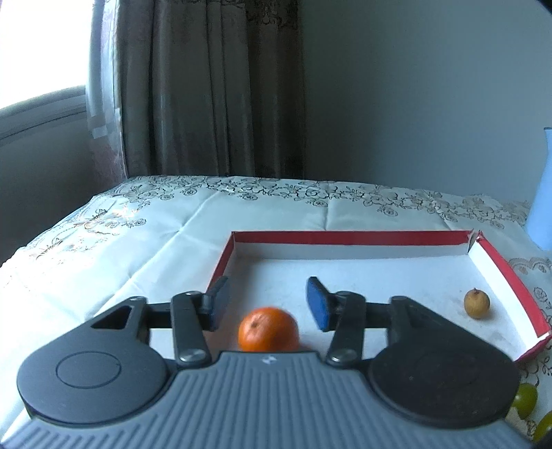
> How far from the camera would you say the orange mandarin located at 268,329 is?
15.4 cm
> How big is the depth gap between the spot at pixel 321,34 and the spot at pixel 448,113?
16.9 cm
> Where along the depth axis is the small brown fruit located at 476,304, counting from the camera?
17.2 cm
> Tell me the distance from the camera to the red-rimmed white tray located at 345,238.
27.9 cm
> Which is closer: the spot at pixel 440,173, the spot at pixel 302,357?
The spot at pixel 302,357
